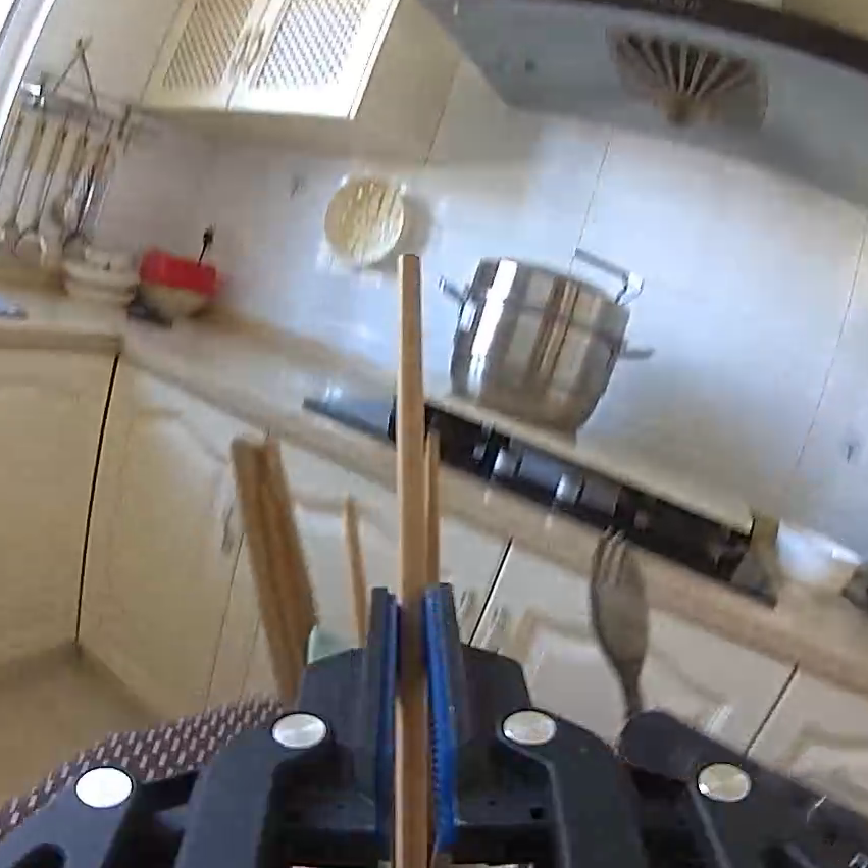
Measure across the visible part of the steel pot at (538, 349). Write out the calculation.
True span ≈ 29.2 cm
Edge pixels: (452, 353), (624, 334)
Apparent span = sqrt((624 - 452)^2 + (353 - 334)^2) = 173 px
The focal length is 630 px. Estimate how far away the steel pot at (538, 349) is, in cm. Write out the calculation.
Distance = focal length * true span / apparent span = 630 * 29.2 / 173 = 106.3 cm
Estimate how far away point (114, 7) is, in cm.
123.0
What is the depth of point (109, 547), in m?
1.178
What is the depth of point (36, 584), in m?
1.114
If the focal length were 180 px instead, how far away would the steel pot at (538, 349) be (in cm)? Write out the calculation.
Distance = focal length * true span / apparent span = 180 * 29.2 / 173 = 30.4 cm
